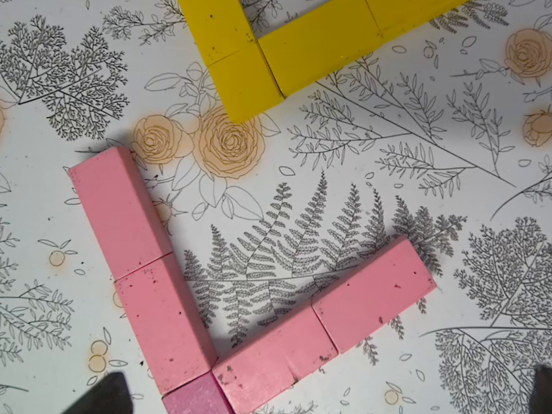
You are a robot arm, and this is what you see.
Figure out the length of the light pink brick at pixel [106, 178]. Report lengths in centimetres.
roughly 6.0 centimeters

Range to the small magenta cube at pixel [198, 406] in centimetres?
roughly 21.1 centimeters

